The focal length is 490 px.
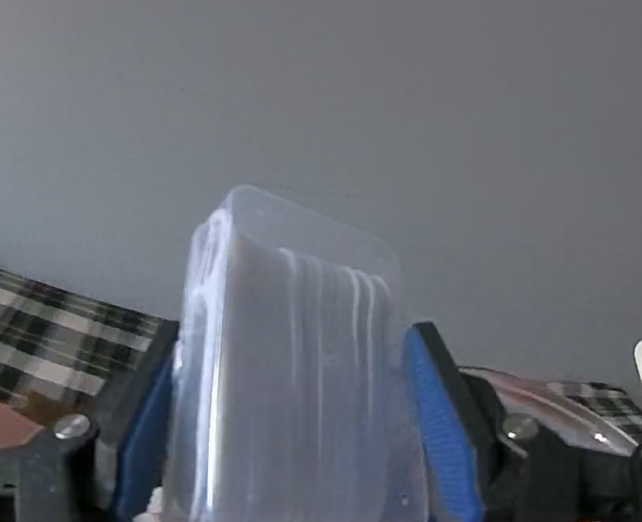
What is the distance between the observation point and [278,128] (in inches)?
15.10

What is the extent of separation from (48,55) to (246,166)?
190mm

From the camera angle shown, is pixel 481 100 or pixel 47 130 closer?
pixel 47 130

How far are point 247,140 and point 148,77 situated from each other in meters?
0.096

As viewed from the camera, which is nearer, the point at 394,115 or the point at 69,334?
the point at 69,334

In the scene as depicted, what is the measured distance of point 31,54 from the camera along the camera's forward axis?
31.4 cm

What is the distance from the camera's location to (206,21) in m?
0.338

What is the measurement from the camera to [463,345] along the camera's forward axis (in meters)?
0.514

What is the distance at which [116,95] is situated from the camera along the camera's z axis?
1.130ft

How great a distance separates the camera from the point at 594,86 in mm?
431

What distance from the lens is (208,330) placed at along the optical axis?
0.099 metres

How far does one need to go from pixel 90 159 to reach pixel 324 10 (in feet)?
0.738

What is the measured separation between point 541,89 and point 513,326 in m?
0.261

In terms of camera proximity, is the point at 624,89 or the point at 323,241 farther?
the point at 624,89

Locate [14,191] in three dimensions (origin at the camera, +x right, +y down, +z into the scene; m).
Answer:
(-0.258, -0.054, 0.351)

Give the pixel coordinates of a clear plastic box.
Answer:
[291,383]

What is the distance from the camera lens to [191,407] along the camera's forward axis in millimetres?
93

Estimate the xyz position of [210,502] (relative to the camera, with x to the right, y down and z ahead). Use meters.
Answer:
(-0.020, 0.046, 0.083)
